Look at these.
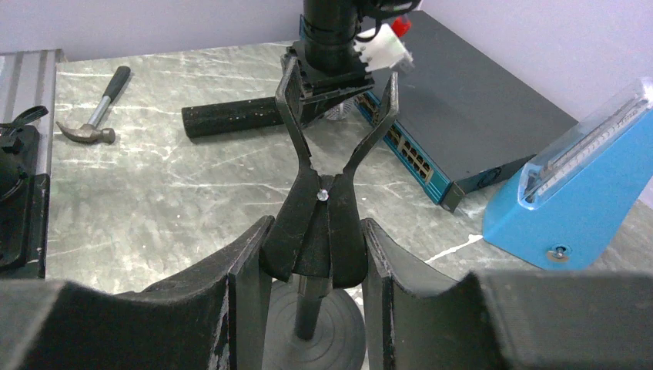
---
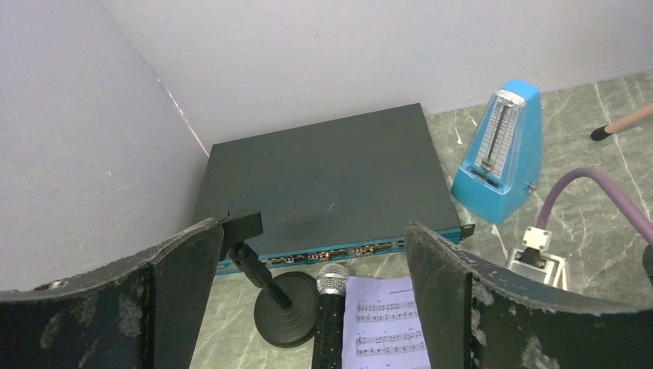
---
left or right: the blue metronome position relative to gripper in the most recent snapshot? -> Right.
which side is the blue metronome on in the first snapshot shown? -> Right.
